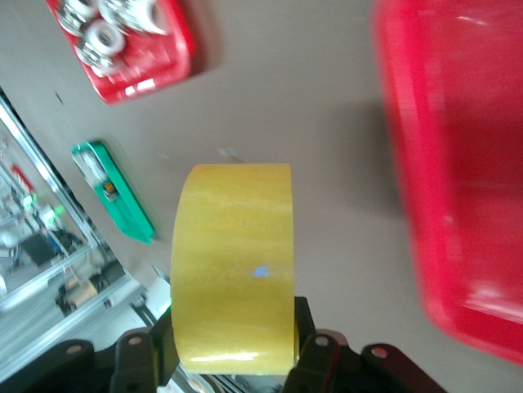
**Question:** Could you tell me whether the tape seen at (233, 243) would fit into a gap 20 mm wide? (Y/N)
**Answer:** N

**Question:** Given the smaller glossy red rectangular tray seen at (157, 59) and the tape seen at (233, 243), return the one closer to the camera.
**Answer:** tape

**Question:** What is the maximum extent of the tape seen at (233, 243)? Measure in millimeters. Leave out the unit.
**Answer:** 92

